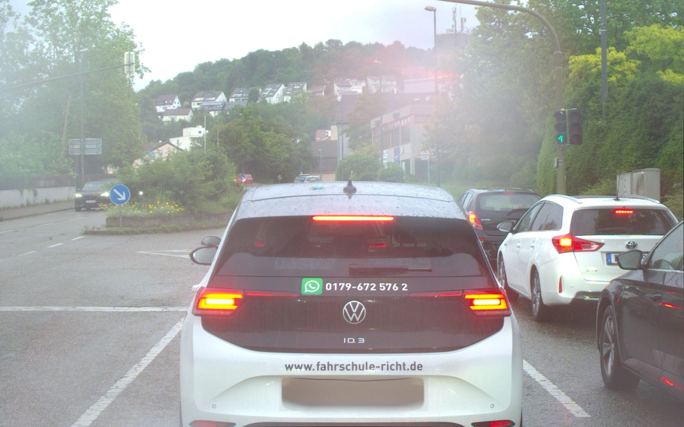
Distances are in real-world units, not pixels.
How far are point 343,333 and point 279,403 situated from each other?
448mm

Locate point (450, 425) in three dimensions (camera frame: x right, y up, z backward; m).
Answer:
(0.52, -1.02, -5.77)

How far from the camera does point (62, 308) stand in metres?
15.1

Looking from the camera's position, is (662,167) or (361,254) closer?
(361,254)

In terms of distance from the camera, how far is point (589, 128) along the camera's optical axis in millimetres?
28919

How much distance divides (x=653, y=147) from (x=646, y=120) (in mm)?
1041

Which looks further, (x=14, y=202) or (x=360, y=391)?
(x=14, y=202)

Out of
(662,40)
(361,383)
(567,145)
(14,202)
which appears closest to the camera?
(361,383)

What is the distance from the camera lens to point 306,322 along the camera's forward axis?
580cm

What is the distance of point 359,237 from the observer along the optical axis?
19.0ft

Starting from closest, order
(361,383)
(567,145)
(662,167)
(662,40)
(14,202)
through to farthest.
(361,383), (662,167), (567,145), (662,40), (14,202)

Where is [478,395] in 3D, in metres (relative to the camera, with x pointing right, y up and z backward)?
(0.65, -0.87, -5.75)

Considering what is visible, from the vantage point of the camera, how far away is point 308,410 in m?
5.58

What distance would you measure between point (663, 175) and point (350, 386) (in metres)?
22.5

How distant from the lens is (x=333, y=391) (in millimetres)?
5699

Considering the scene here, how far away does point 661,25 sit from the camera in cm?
5326

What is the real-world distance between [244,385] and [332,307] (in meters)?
0.55

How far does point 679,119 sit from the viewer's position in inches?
1109

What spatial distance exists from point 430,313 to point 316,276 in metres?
0.58

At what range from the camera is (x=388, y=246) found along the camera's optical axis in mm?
5805

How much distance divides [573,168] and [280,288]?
79.4 ft

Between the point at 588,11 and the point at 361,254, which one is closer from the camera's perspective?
the point at 361,254

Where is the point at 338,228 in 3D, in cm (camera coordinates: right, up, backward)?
(-1, -9, -598)
